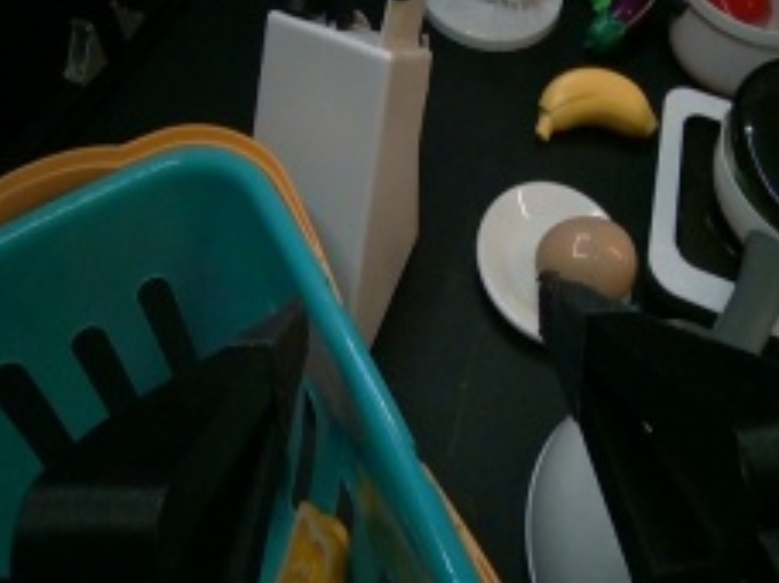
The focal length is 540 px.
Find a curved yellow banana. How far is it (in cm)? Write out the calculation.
Position in the image: (595, 101)
Endpoints: (539, 103), (645, 100)
Apparent span = √((645 − 539)² + (103 − 100)²) = 106 px
Physical span ≈ 8.3 cm
Depth = focal length × physical span / apparent span = 540 × 8.3 / 106 = 42.3 cm
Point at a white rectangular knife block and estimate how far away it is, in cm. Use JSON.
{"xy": [341, 128], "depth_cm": 27.3}
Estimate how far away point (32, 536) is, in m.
0.069
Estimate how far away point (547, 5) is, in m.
0.529
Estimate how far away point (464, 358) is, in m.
0.345
